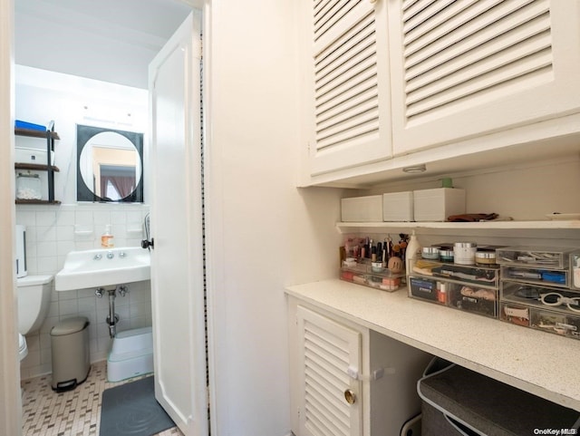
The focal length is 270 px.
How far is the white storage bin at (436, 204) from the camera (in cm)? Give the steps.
Opposite edges: (413, 204), (465, 204)
Actual size ≈ 20.8 cm
Apparent size = 465 − 413 = 52 px
Depth = focal length × actual size ÷ apparent size = 270 × 20.8 ÷ 52 = 108.0 cm
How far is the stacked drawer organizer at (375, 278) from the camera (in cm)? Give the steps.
Opposite edges: (341, 266), (403, 281)
Actual size ≈ 30.6 cm
Apparent size = √((403 − 341)² + (281 − 266)²) = 64 px
Depth = focal length × actual size ÷ apparent size = 270 × 30.6 ÷ 64 = 129.1 cm
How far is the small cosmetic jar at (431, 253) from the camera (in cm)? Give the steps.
Opposite edges: (421, 253), (439, 253)
Actual size ≈ 7.4 cm
Apparent size = 439 − 421 = 18 px
Depth = focal length × actual size ÷ apparent size = 270 × 7.4 ÷ 18 = 111.0 cm
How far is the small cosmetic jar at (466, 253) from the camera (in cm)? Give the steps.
Opposite edges: (453, 251), (476, 251)
Actual size ≈ 8.2 cm
Apparent size = 476 − 453 = 23 px
Depth = focal length × actual size ÷ apparent size = 270 × 8.2 ÷ 23 = 96.3 cm
